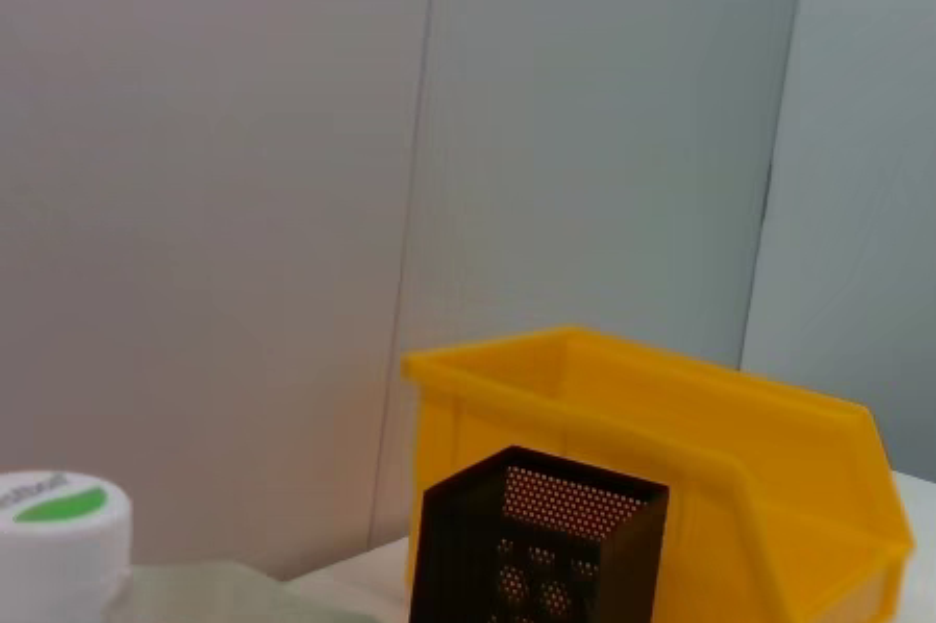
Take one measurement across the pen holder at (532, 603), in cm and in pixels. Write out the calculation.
Physical span ≈ 9.3 cm
Edge pixels: (414, 589), (649, 621)
Span in the image = √((649 − 414)² + (621 − 589)²) = 237 px
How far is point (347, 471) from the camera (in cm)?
65.1
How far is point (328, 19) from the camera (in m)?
0.578
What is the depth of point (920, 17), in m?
1.041
